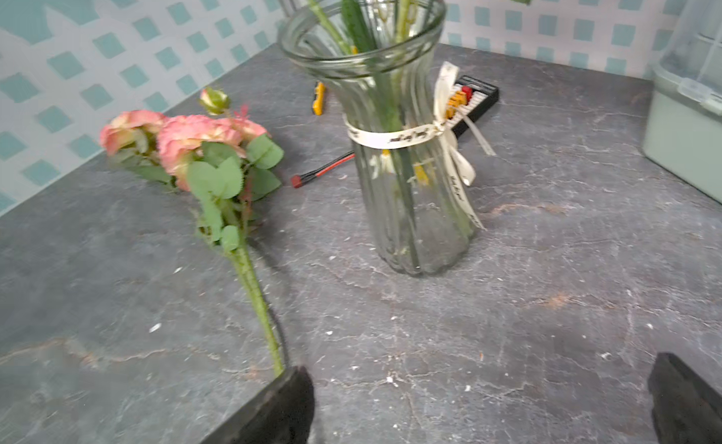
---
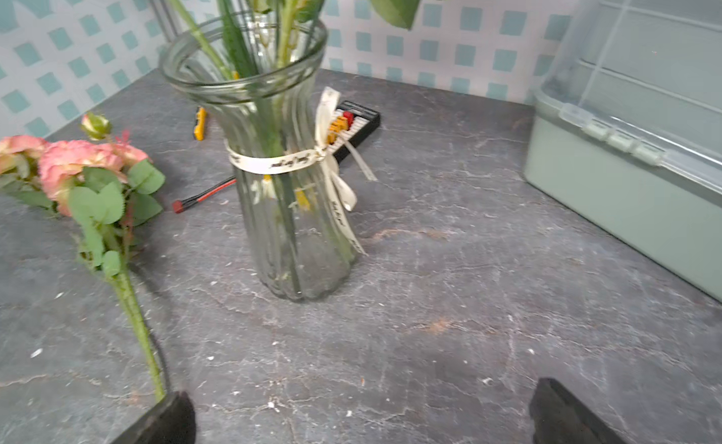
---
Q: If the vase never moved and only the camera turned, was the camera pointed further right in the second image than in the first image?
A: yes
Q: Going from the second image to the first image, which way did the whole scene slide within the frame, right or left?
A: right
